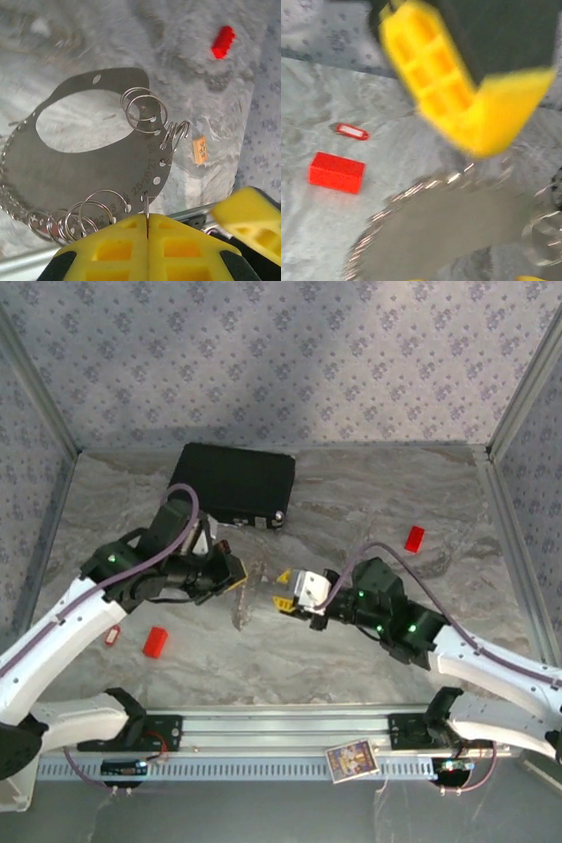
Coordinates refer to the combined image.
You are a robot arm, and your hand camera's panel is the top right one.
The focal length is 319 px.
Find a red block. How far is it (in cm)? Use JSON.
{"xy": [336, 171], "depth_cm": 37.3}
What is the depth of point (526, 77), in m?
0.11
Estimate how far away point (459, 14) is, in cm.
8.9
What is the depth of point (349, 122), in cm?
49.3
